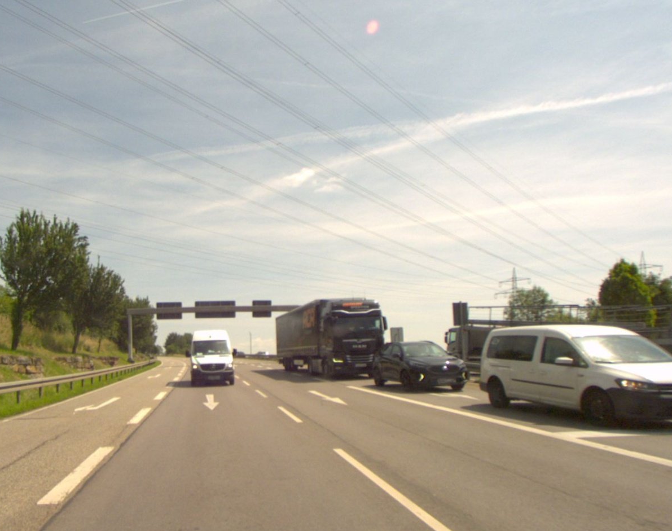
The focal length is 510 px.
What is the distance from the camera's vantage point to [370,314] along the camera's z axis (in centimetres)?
2471

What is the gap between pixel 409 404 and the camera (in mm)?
14425

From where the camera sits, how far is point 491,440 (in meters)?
9.13

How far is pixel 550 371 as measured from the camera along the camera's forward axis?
11018 mm

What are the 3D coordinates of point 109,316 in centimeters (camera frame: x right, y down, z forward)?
(-1558, 322, 3302)

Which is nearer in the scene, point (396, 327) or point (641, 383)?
point (641, 383)

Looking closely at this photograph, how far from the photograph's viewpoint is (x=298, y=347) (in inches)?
1233

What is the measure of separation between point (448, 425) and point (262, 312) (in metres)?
51.3

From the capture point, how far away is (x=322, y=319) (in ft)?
85.6

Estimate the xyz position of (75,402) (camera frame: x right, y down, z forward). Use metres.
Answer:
(-9.08, 4.64, 16.04)

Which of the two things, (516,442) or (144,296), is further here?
(144,296)

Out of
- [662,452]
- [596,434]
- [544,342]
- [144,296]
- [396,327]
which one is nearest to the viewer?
[662,452]

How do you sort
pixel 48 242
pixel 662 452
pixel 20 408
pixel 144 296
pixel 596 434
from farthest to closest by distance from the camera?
pixel 144 296 > pixel 48 242 > pixel 20 408 > pixel 596 434 > pixel 662 452

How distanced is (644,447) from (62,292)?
22.4m

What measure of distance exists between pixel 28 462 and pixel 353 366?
1785cm

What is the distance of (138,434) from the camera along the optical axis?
30.5ft

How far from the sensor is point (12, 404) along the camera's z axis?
14.7 m

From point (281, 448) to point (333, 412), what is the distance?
469 cm

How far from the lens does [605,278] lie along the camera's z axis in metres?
38.8

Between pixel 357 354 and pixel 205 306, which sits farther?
pixel 205 306

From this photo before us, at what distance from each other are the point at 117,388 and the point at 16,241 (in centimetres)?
817

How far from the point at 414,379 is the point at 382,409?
387 centimetres

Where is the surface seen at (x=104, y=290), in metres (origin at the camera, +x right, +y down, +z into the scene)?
(-15.72, 1.44, 32.71)
